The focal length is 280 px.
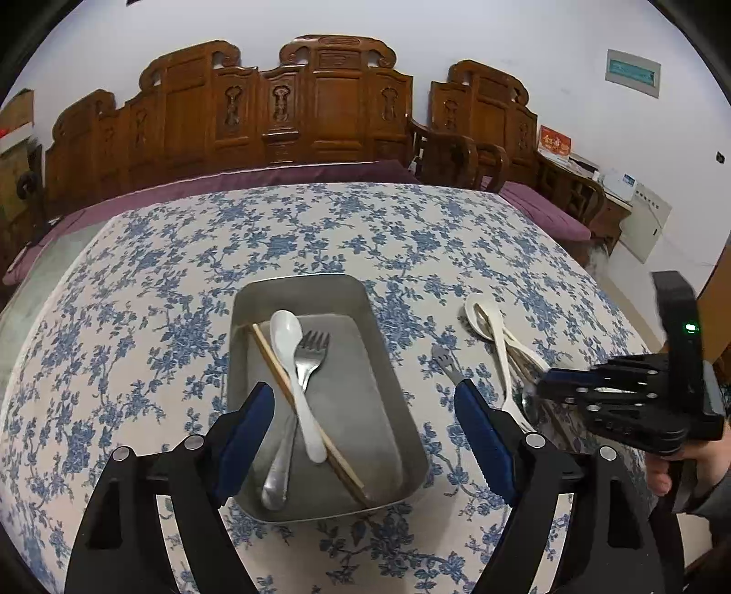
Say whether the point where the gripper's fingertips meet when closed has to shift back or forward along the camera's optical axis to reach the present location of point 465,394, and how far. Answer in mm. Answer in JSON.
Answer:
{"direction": "back", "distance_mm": 29}

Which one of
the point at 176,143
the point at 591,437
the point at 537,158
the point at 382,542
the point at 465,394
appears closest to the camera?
the point at 465,394

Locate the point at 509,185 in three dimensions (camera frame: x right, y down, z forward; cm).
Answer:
(72.5, -62.8, 117.6)

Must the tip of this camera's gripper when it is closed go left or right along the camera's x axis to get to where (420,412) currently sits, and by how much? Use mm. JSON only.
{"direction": "right", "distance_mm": 48}

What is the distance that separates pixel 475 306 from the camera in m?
0.315

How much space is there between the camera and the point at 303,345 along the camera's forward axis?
0.253 meters

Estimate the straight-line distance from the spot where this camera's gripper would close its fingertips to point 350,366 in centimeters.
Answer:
13.1

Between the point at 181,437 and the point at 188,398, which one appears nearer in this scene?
the point at 181,437

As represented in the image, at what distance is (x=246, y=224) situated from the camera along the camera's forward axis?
44.1 centimetres

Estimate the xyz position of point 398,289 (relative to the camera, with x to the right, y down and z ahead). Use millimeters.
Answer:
(41, -27, 349)

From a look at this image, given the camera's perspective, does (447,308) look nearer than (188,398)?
No

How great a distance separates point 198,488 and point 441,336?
0.917 ft

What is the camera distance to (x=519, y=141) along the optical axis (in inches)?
47.12

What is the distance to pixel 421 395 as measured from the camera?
0.806 ft

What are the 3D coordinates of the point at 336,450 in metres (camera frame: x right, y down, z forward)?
(-0.021, 0.102, 0.187)

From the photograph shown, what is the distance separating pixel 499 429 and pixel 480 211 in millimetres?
617

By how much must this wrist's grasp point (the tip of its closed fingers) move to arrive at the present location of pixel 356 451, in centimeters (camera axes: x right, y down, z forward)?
(-0.7, 7.6, 7.2)

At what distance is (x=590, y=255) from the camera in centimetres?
129.0

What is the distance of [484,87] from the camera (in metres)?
1.016

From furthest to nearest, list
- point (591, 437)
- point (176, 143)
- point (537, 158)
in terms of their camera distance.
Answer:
1. point (537, 158)
2. point (176, 143)
3. point (591, 437)

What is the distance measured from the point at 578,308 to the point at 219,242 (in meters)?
0.594

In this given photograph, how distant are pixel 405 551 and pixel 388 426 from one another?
0.107 metres

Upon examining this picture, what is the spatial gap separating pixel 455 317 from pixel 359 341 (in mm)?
123

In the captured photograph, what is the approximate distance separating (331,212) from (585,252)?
121.5 centimetres

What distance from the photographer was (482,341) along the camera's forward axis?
0.982 ft

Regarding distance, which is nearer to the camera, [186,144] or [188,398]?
[188,398]

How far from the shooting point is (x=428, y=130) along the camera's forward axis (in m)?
0.911
